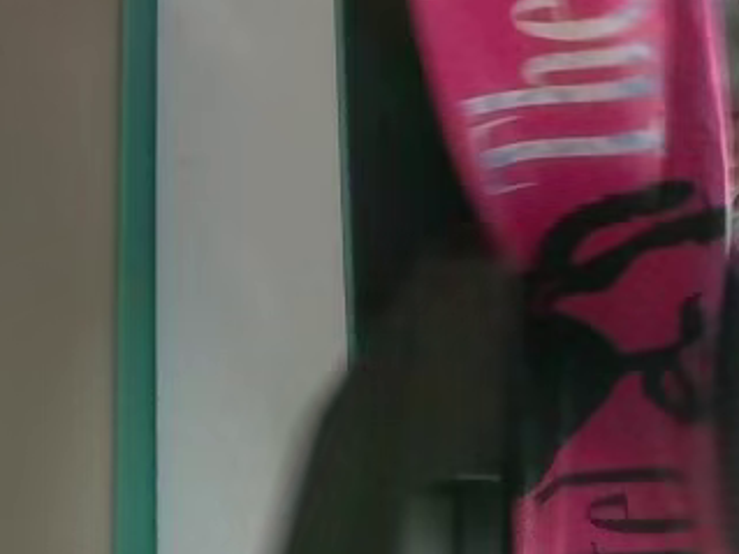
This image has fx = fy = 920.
the point at column 679, row 337 range from camera (centimeters)	8.2
3D distance between the point at column 679, row 337 and the point at column 404, row 321 (centimeters)	2.6
distance camera to the point at column 545, row 295 (centimeters)	8.6
extra depth of the point at column 154, row 186 over the point at column 404, row 321 (centimeters)	4.5
Euclidean distance the point at column 545, row 295 to the point at column 520, row 165 (centimeters)	1.3
more remote of the point at column 656, row 177 and the point at column 126, row 427	point at column 126, row 427
Euclidean distance the point at column 154, row 186 to the point at column 126, row 427 (centimeters)	3.1
